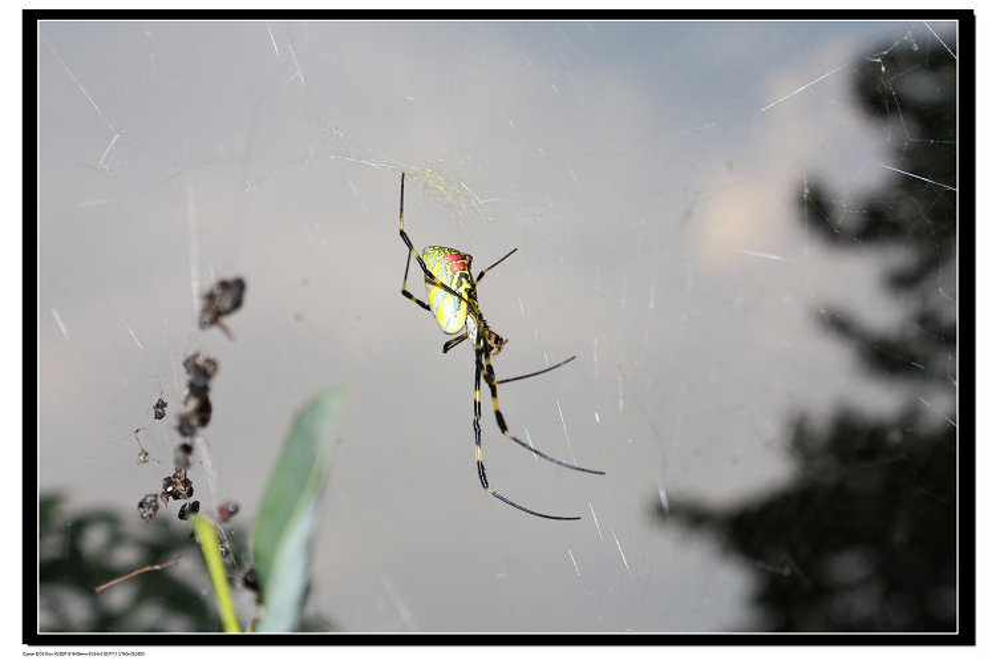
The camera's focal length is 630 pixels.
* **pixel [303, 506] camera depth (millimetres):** 126
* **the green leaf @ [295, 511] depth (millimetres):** 126
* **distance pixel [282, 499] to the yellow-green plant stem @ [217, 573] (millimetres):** 20
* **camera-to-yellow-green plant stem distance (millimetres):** 130
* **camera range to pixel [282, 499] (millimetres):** 130
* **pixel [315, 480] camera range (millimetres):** 126
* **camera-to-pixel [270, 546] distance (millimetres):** 131
